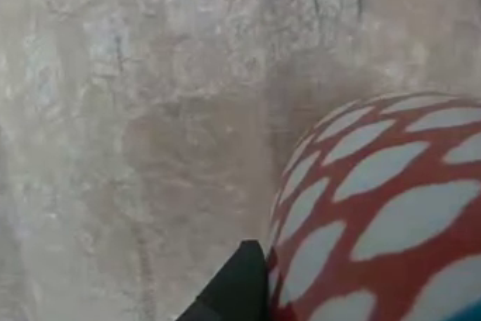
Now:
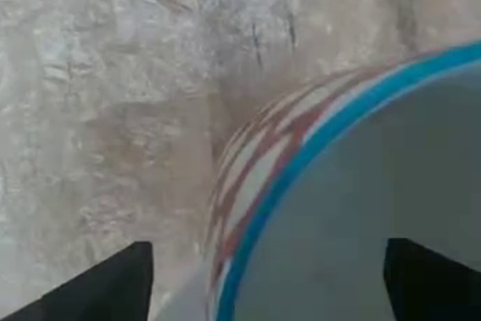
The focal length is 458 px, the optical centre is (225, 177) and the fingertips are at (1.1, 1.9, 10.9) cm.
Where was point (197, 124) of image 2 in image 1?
[254, 118]
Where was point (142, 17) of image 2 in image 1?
[194, 6]
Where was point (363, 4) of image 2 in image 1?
out of view
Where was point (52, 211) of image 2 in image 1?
[102, 212]
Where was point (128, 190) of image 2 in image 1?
[178, 189]
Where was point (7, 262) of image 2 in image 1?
[60, 268]
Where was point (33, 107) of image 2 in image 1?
[81, 105]
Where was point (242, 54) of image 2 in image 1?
[303, 40]
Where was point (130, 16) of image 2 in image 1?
[181, 5]
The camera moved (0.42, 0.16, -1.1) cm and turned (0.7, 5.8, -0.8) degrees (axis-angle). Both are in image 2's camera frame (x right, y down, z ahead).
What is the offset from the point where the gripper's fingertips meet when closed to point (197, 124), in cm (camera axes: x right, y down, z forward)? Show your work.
Same point in image 1: (254, 118)
Lens distortion: small
With the camera's turn undone = (254, 118) rotated by (-0.7, -5.8, 0.8) degrees = (208, 124)
Disparity in x = 208 - 197 = 11 px
Pixels from centre = 208 - 225 = -17 px
Depth = (focal length × move right - pixels from centre × move ahead) / disparity = (458 × 0.42 - (-17) × (-1.1)) / 11 = (192.36 - 18.7) / 11 = 173.66 / 11 = 15.8 cm
Right of the camera = (x - centre x) × depth / focal length = (197 - 225) × 15.8 / 458 = -1.0 cm
Down from the camera = (y - centre y) × depth / focal length = (124 - 177) × 15.8 / 458 = -1.8 cm
Offset = (right, down, depth) - fingertips = (-1.0, -1.8, 15.8) - (1.1, 1.9, 10.9) = (-2.1, -3.7, 4.9) cm
Between the fingers? no
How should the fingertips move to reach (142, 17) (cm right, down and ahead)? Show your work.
Same point in image 1: (194, 6)
Lens distortion: small
With the camera's turn undone = (194, 6) rotated by (-0.7, -5.8, 0.8) degrees = (150, 10)
Disparity in x = 150 - 142 = 8 px, too small to triangulate
Depth by eye ≈ 14.6 cm
Right of the camera = (x - centre x) × depth / focal length = (142 - 225) × 14.6 / 458 = -2.6 cm
Down from the camera = (y - centre y) × depth / focal length = (17 - 177) × 14.6 / 458 = -5.1 cm
Offset = (right, down, depth) - fingertips = (-2.6, -5.1, 14.6) - (1.1, 1.9, 10.9) = (-3.7, -7.0, 3.7) cm
Between the fingers? no
